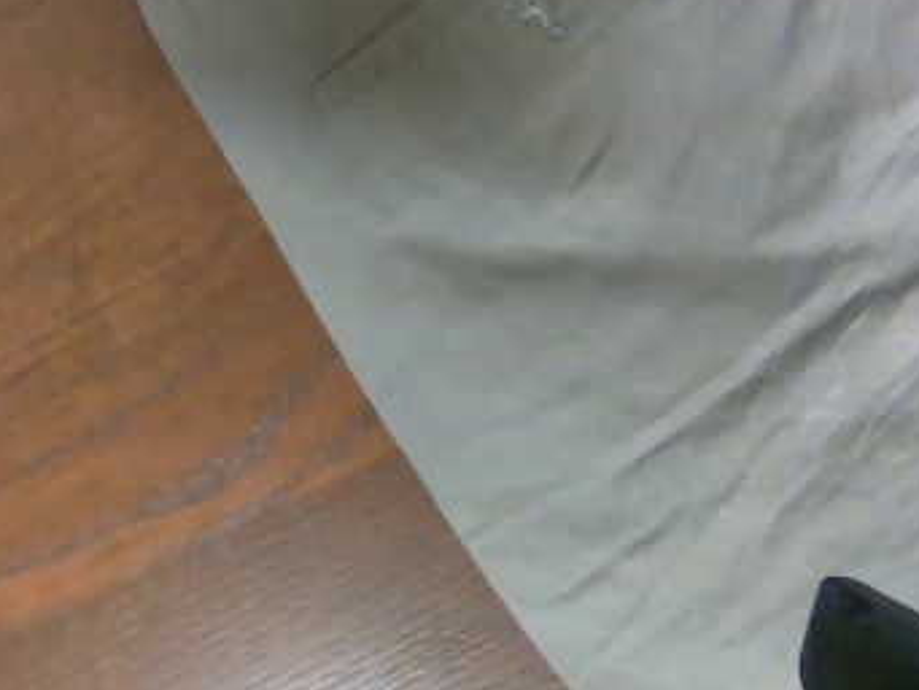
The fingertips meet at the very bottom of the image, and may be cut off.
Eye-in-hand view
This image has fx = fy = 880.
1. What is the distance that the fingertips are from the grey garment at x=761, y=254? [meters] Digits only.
0.201
